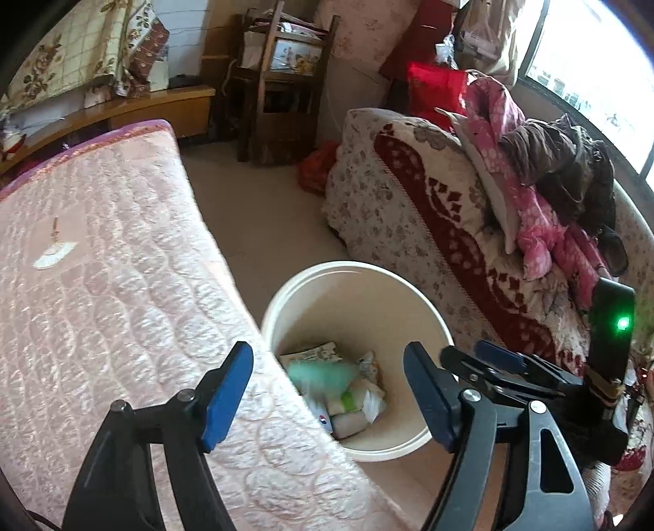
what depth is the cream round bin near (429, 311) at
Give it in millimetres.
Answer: 356
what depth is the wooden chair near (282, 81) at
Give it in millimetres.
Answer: 951
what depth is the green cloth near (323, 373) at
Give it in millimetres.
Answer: 450
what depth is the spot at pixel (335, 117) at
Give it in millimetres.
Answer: 1233
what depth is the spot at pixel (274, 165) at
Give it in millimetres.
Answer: 1253
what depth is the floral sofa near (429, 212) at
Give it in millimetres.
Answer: 539
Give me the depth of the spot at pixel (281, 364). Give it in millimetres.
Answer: 455
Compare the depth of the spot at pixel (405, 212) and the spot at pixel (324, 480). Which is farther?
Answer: spot at pixel (405, 212)
